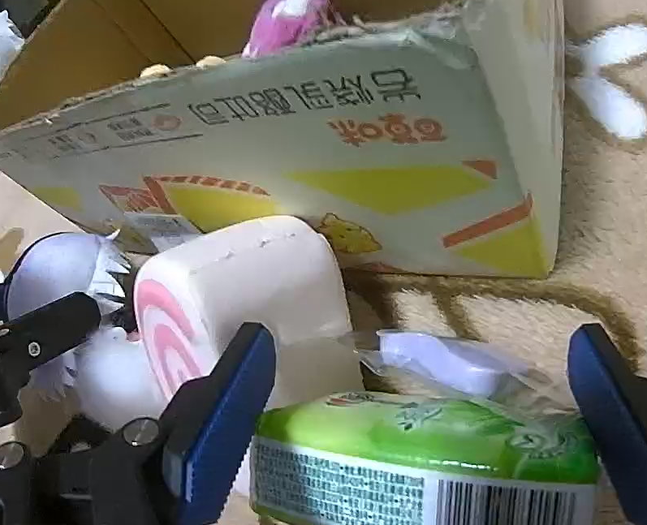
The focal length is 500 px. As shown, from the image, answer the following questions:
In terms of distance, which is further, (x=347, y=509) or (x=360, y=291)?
(x=360, y=291)

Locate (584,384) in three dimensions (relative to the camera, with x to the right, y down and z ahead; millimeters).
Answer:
(52, 27, 92)

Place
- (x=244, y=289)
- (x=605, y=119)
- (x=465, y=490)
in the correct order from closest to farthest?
(x=465, y=490) → (x=244, y=289) → (x=605, y=119)

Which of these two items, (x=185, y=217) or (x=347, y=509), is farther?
(x=185, y=217)

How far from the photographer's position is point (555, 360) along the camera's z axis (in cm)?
14.1

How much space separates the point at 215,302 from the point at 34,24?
1808mm

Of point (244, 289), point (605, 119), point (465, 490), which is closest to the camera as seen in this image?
point (465, 490)

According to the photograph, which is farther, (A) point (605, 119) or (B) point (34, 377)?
(B) point (34, 377)

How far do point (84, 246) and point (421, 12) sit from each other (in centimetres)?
19.3

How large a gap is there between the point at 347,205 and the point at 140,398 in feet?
0.375

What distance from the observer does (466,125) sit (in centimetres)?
9.1

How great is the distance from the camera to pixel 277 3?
215mm

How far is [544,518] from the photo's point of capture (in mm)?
75

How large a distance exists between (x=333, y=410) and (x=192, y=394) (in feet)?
0.107

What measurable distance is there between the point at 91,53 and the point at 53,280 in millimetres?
136

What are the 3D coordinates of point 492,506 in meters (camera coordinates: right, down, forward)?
(0.028, 0.046, 0.080)

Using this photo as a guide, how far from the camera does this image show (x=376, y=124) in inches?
3.90

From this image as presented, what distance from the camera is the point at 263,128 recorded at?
4.37 inches

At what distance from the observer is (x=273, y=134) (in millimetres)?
112

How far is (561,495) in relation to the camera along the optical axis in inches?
2.93

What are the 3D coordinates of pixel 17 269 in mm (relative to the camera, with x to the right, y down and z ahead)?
(-140, 8, 197)

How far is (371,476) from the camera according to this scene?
3.68 inches
